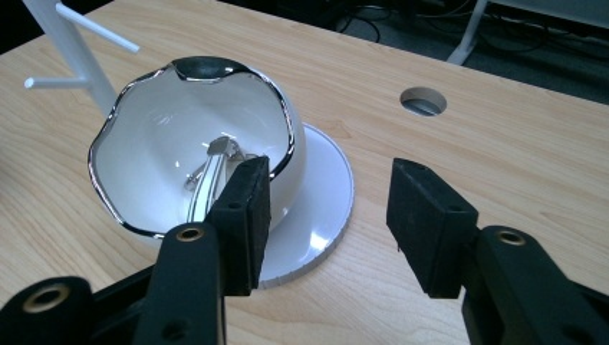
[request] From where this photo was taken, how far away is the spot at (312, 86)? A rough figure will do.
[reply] Depth: 36 cm.
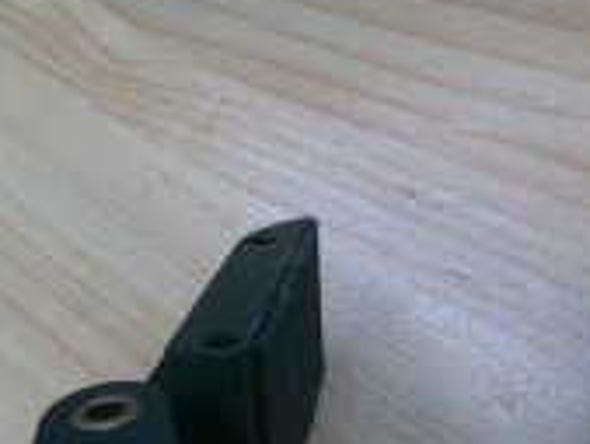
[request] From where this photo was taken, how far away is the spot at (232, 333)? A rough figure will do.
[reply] Depth: 7 cm.
